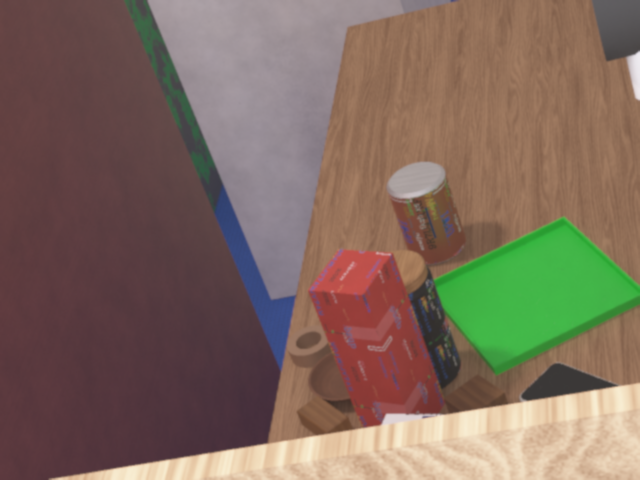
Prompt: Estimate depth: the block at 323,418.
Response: 1.66 meters

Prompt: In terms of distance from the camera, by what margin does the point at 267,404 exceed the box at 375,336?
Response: 1.32 meters

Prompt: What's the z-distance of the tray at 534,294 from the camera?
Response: 1.75 meters

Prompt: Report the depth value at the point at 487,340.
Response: 1.71 meters

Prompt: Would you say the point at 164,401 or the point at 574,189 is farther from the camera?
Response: The point at 164,401

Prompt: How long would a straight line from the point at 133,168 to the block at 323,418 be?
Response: 0.88 meters

